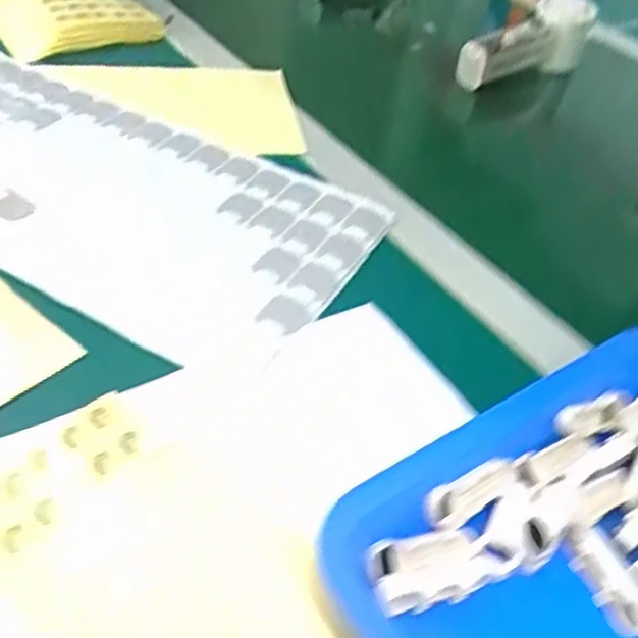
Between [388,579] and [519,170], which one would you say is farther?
[519,170]

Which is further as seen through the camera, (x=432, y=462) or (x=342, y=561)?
(x=432, y=462)

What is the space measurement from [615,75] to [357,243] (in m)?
0.759

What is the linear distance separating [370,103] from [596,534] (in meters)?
0.814

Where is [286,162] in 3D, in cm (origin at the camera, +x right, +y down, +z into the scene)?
(-2.5, -12.1, 56.4)

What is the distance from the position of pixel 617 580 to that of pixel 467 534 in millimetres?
66

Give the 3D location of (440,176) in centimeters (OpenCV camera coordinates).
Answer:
(19.6, -22.9, 118.4)

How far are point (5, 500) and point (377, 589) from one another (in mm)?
171

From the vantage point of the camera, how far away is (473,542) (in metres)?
0.333

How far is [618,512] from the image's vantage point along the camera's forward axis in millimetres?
353

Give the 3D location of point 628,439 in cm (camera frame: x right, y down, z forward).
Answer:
(15.7, 6.2, 37.8)

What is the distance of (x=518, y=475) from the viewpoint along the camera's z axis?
0.358m

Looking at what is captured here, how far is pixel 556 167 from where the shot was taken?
3.880 ft

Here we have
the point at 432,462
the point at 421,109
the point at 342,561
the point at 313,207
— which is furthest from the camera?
the point at 421,109

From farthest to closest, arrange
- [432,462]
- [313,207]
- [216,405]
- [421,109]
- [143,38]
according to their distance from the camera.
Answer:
[421,109] → [143,38] → [313,207] → [216,405] → [432,462]

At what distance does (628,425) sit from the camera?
0.389 m

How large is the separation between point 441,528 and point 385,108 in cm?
82.4

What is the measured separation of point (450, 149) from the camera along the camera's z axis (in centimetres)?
114.7

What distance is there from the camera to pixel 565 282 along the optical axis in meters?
1.288

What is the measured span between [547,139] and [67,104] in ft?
2.629

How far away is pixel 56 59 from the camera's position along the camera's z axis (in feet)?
2.068

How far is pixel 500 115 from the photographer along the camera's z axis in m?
0.748
